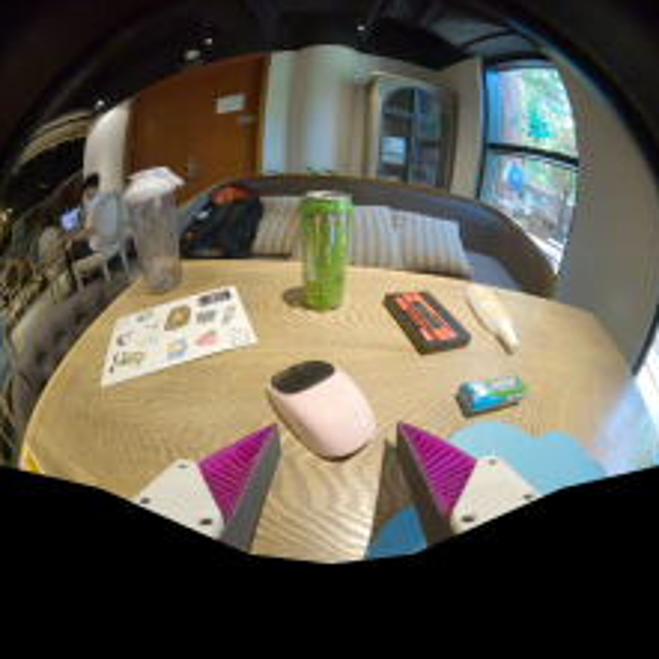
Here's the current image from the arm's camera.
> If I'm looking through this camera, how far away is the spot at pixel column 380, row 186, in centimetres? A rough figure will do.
120 centimetres
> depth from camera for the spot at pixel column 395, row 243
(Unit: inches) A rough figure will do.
41 inches
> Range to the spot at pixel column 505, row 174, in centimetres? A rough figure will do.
142 centimetres
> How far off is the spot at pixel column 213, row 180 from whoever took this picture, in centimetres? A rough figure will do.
236 centimetres
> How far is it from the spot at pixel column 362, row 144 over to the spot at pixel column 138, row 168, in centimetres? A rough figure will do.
272 centimetres
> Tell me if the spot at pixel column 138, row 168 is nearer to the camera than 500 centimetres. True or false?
true
